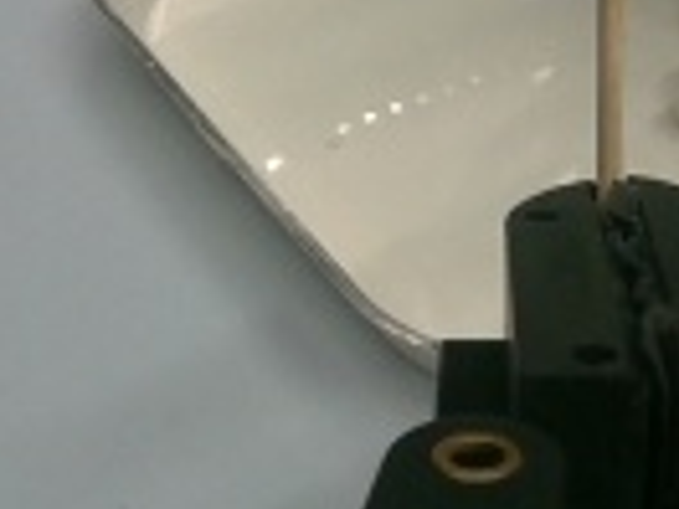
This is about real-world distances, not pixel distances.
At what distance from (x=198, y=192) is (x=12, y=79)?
0.06 metres

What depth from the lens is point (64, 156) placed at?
0.23m

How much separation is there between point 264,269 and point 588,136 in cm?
7.2

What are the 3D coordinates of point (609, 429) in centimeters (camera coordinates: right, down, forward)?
(1.9, 1.2, 7.6)

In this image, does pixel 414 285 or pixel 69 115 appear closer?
pixel 414 285

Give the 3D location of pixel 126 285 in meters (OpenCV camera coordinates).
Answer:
(-0.038, 0.006, 0.211)

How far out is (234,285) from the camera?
0.687ft

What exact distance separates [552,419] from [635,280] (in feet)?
0.06

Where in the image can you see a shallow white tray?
(264, 177)

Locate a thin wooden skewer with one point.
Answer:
[604, 89]

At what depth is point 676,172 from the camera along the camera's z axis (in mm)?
218

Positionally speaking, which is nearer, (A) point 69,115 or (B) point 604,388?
(B) point 604,388

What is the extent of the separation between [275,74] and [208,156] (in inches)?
1.02

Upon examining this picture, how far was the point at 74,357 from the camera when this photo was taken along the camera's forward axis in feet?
0.66

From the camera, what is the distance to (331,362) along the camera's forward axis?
196 mm

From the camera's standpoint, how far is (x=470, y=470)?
7.2cm

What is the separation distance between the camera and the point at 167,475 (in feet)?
0.61

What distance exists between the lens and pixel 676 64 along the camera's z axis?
0.24 m
